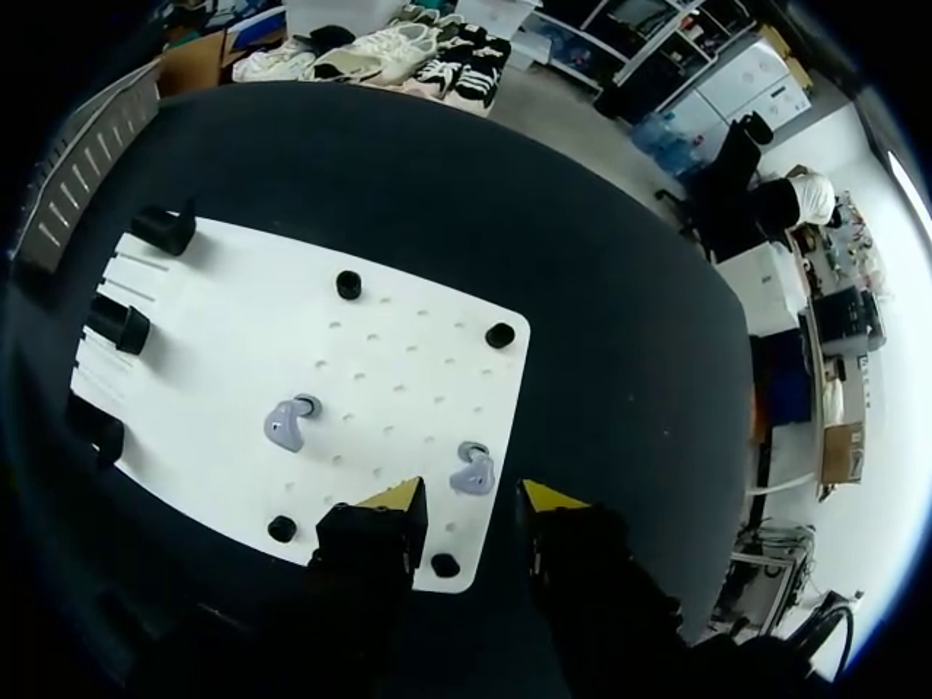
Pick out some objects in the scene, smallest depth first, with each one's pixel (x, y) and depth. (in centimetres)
1. black cylindrical knob: [283, 529]; 10.3 cm
2. black cylindrical knob: [446, 565]; 12.4 cm
3. black cylindrical knob: [348, 284]; 13.3 cm
4. white perforated board: [412, 376]; 14.5 cm
5. black cylindrical knob: [501, 335]; 15.3 cm

